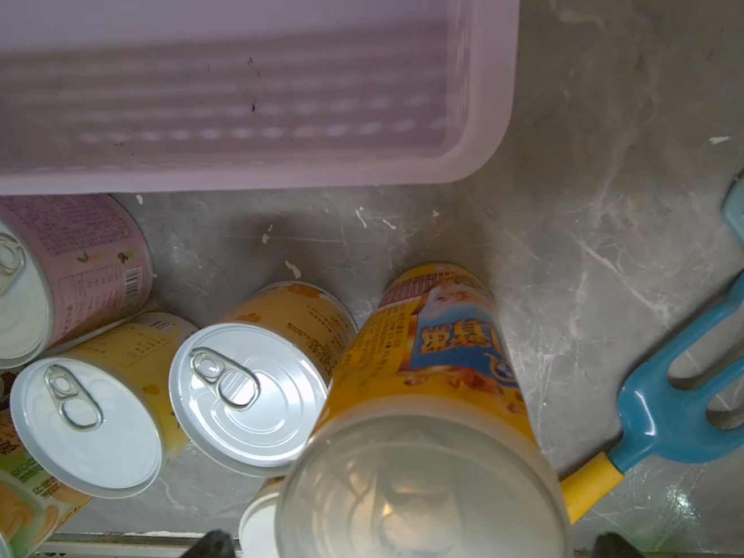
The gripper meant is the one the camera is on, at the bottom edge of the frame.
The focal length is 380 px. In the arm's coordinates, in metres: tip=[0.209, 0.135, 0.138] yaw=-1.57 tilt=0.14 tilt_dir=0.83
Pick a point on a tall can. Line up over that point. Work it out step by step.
Tall can: pixel (429, 521)
Where the gripper would land: (408, 552)
Gap right in the picture ≈ 0.005 m
Gap up in the picture ≈ 0.019 m
Picture right, in the arm's axes = (cos(yaw), sin(yaw)) = (cos(-1.57), sin(-1.57)) = (0.001, -1.000)
Picture up, in the arm's axes = (-sin(yaw), cos(yaw)) = (1.000, 0.001)
Move = gap right × picture right + gap up × picture up = 0.005 × (0.001, -1.000) + 0.019 × (1.000, 0.001) = (0.019, -0.005) m
Target = tip + move = (0.209, 0.135) + (0.019, -0.005) = (0.228, 0.130) m
Length of the move = √(0.019² + (-0.005)²) = 0.01965 m
Lined up already (within 0.02 m)? 0.01965 < 0.02, so yes
